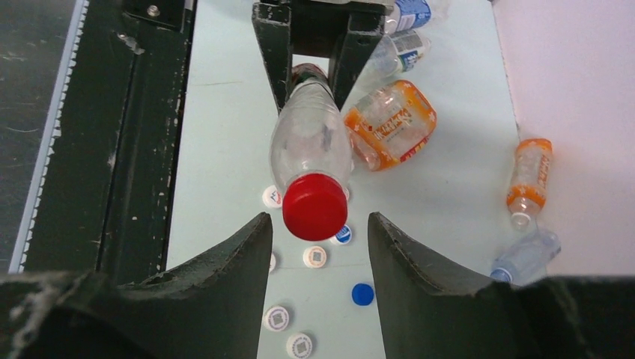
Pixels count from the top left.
Determine the 3D coordinates of the blue label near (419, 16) in the camera frame, defined as x right, y down, z forward, and express them in millimetres. -> (159, -261, 512)
What is the camera-relative position of the bottle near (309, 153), in millimetres, with the axes x right, y down, z forward? -> (-6, -14, 167)
